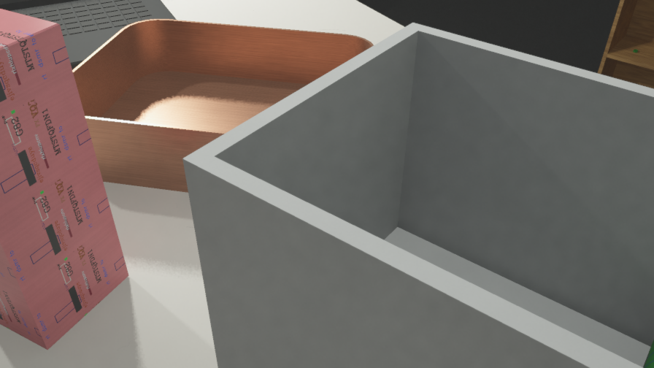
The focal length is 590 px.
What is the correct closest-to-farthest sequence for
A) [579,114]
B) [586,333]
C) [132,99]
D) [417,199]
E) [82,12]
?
[579,114], [586,333], [417,199], [132,99], [82,12]

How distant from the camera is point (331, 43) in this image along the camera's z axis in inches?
25.18

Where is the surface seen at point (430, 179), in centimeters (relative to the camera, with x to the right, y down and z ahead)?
(7.6, -0.3, 43.4)

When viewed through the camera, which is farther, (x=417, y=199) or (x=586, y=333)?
(x=417, y=199)

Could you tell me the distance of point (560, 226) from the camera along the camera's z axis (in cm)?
38.5

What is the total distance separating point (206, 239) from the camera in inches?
11.22

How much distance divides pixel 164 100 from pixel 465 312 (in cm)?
51.5

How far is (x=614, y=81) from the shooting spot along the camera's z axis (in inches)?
12.78

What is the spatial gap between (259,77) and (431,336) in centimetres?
51.2

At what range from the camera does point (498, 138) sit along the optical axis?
38.1 centimetres

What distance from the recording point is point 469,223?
43.0cm

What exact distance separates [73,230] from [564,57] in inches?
99.93

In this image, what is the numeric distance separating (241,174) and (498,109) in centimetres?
19.2

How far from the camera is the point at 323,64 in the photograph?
656 millimetres

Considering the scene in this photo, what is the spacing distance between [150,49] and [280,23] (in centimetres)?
21.5

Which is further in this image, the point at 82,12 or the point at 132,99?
the point at 82,12

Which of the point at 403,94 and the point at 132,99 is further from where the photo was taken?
the point at 132,99

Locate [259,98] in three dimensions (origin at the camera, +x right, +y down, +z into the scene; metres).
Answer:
(-0.074, -0.094, 0.648)

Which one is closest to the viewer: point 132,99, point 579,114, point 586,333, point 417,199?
point 579,114

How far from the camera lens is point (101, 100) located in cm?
61.0

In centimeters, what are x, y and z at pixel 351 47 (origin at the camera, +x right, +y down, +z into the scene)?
(2.6, -14.7, 63.7)

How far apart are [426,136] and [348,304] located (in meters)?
0.206

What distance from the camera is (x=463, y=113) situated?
388mm
